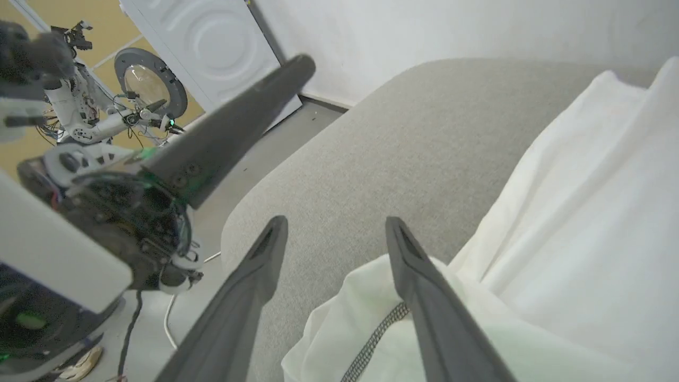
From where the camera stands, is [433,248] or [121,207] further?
[433,248]

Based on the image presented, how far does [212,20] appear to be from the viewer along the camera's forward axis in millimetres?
1235

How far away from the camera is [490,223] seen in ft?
0.67

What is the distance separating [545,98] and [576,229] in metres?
0.21

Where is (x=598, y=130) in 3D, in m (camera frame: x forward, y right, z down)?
(0.223, 0.229, -0.072)

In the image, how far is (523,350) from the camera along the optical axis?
13.6 cm

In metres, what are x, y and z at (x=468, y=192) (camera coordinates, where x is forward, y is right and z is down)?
(0.243, 0.120, -0.019)

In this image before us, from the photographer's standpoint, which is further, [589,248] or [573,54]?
[573,54]

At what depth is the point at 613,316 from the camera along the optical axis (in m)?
0.13

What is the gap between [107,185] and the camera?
0.12 m

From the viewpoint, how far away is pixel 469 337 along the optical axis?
2.41 inches

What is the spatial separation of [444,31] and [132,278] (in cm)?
63.7

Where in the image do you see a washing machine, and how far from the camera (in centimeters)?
(201, 47), 126.5 centimeters

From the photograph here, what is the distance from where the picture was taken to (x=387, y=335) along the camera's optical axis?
178 millimetres

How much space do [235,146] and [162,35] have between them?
150.9 cm

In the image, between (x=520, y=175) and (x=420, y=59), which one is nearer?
(x=520, y=175)

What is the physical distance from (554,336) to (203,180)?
0.20 m

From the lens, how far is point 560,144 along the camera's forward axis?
23.0cm
